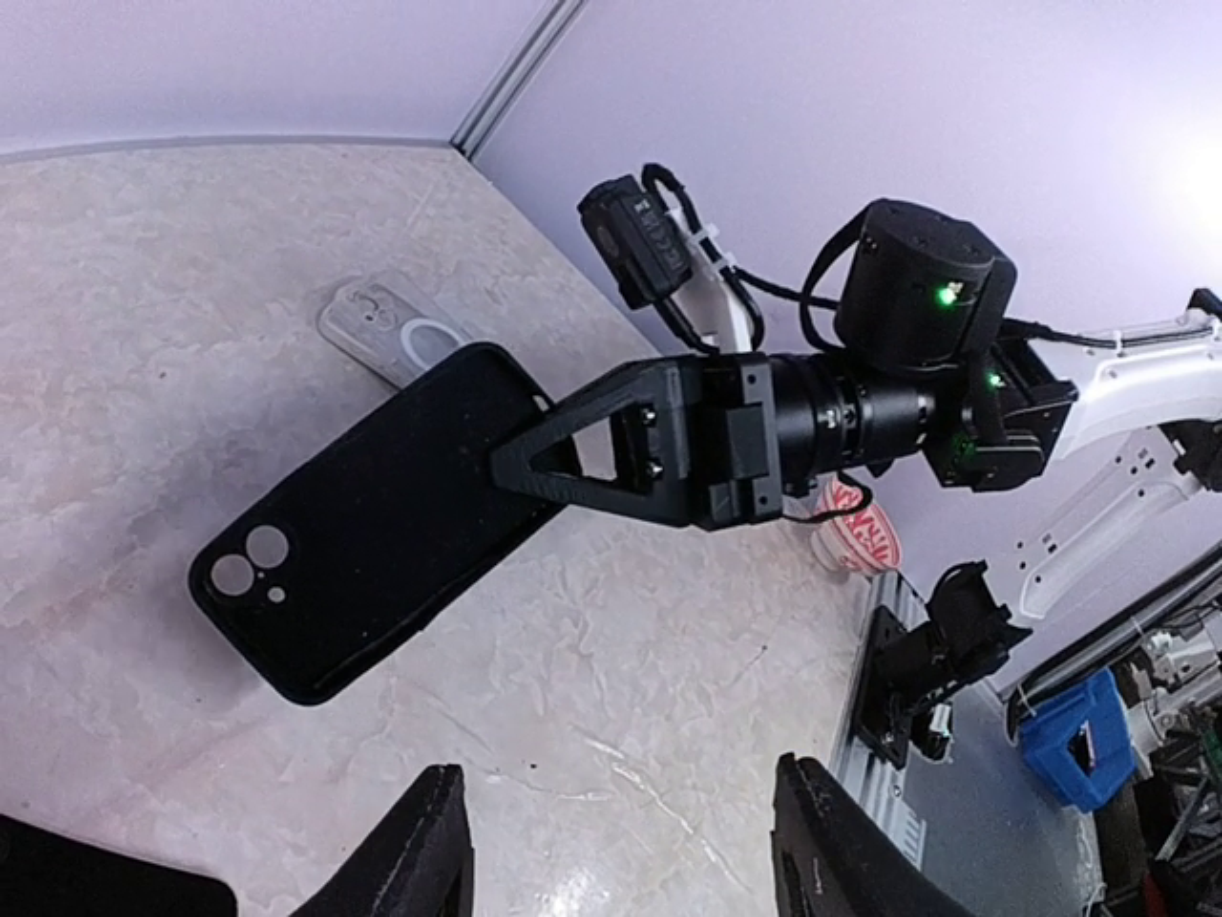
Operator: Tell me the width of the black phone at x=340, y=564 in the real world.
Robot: The black phone at x=340, y=564: about 7.3 cm.
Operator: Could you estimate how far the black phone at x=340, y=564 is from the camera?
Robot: The depth is 23.0 cm.
